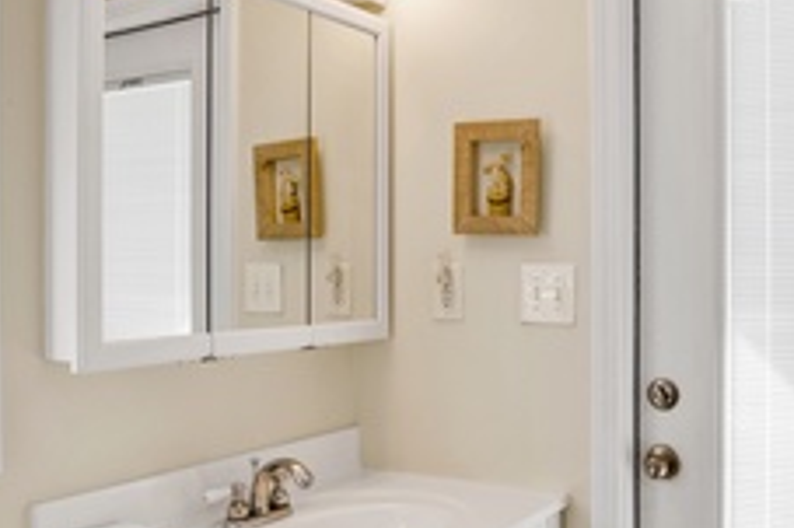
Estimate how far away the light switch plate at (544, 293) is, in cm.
179.6
